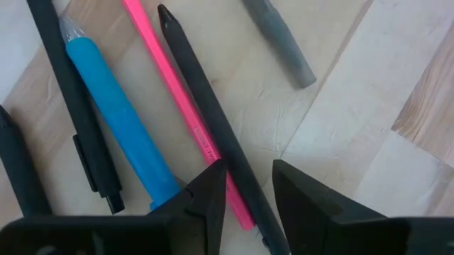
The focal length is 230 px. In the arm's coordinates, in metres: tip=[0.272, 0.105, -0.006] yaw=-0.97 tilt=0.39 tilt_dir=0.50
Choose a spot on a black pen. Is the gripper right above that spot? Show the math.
Black pen: pixel (212, 120)
Going straight down, the gripper lands at: (248, 167)
Gap right in the picture: about -0.019 m
Gap up in the picture: about 0.022 m
Picture right, in the arm's axes = (cos(yaw), sin(yaw)) = (cos(-0.97), sin(-0.97)) = (0.565, -0.825)
Picture up, in the arm's axes = (-sin(yaw), cos(yaw)) = (0.825, 0.565)
Move = gap right * picture right + gap up * picture up = -0.019 * (0.565, -0.825) + 0.022 * (0.825, 0.565) = (0.007, 0.028) m
Target = tip + move = (0.272, 0.105) + (0.007, 0.028) = (0.279, 0.133) m
Length of the move = sqrt(0.007^2 + 0.028^2) = 0.029 m
Lined up (within 0.02 m)? 0.029 >= 0.02, so no
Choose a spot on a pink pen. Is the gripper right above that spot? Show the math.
Pink pen: pixel (181, 106)
Going straight down, the gripper lands at: (248, 167)
Gap right in the picture: about -0.033 m
Gap up in the picture: about 0.029 m
Picture right, in the arm's axes = (cos(yaw), sin(yaw)) = (cos(-0.97), sin(-0.97)) = (0.565, -0.825)
Picture up, in the arm's axes = (-sin(yaw), cos(yaw)) = (0.825, 0.565)
Move = gap right * picture right + gap up * picture up = -0.033 * (0.565, -0.825) + 0.029 * (0.825, 0.565) = (0.005, 0.044) m
Target = tip + move = (0.272, 0.105) + (0.005, 0.044) = (0.277, 0.149) m
Length of the move = sqrt(0.005^2 + 0.044^2) = 0.044 m
Lined up (within 0.02 m)? 0.044 >= 0.02, so no
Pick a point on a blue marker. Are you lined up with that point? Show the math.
Blue marker: pixel (118, 113)
Going straight down, the gripper lands at: (248, 167)
Gap right in the picture: about -0.063 m
Gap up in the picture: about 0.025 m
Picture right, in the arm's axes = (cos(yaw), sin(yaw)) = (cos(-0.97), sin(-0.97)) = (0.565, -0.825)
Picture up, in the arm's axes = (-sin(yaw), cos(yaw)) = (0.825, 0.565)
Move = gap right * picture right + gap up * picture up = -0.063 * (0.565, -0.825) + 0.025 * (0.825, 0.565) = (-0.015, 0.066) m
Target = tip + move = (0.272, 0.105) + (-0.015, 0.066) = (0.257, 0.171) m
Length of the move = sqrt((-0.015)^2 + 0.066^2) = 0.068 m
Lined up (within 0.02 m)? 0.068 >= 0.02, so no
